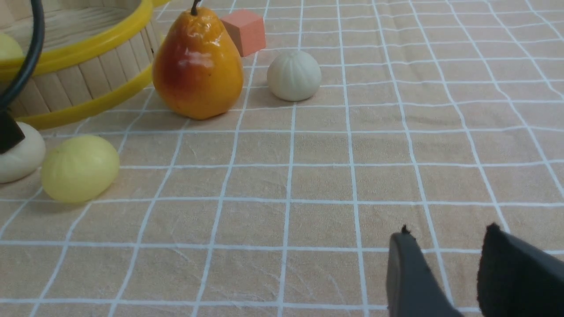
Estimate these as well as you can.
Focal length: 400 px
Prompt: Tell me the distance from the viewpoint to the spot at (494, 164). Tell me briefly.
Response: Somewhere near 29.8 centimetres.

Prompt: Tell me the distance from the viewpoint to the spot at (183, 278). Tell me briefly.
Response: Somewhere near 24.1 centimetres.

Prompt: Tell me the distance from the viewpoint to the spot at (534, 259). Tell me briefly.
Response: Somewhere near 9.2 centimetres.

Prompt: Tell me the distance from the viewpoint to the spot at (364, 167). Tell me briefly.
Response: Somewhere near 30.5 centimetres.

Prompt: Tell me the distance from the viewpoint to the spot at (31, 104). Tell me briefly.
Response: Somewhere near 34.6 centimetres.

